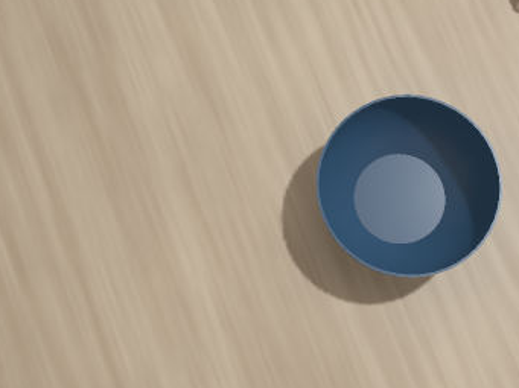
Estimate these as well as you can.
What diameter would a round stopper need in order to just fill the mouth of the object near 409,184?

around 83 mm

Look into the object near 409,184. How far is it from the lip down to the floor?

around 30 mm

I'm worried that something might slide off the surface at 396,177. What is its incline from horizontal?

around 0°

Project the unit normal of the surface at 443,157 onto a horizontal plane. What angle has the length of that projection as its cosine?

around 46°

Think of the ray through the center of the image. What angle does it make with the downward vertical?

around 13°

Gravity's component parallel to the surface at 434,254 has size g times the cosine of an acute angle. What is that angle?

around 38°

